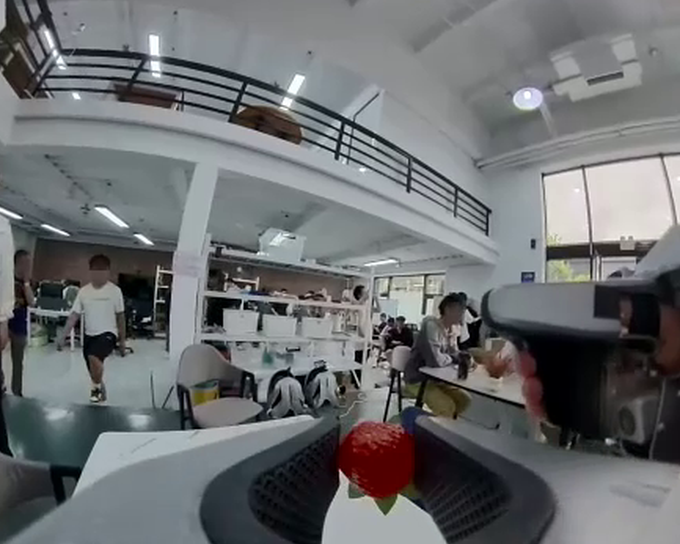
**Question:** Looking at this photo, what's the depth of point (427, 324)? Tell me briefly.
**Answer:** It's 1.67 meters away.

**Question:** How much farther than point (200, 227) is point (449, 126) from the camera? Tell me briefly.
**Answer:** Around 2.13 meters, I think.

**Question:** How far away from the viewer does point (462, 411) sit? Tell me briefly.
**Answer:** The camera is 1.54 meters from point (462, 411).

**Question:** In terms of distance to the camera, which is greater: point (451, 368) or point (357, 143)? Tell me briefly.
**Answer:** Point (357, 143) is further away.

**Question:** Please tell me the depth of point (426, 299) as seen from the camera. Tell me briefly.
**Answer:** Looks like 6.02 meters.

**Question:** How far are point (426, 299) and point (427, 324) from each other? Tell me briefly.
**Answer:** Straight line: 4.66 meters.

